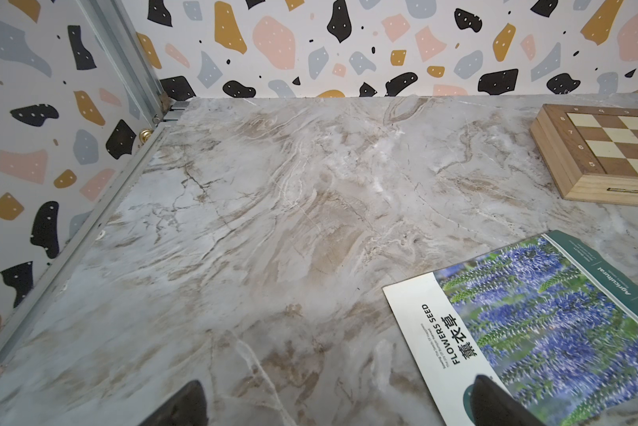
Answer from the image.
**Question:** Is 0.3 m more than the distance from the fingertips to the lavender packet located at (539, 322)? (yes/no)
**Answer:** Yes

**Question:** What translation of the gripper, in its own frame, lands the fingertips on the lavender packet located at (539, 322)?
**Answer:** 0.139 m right; 0.043 m down; 0.079 m forward

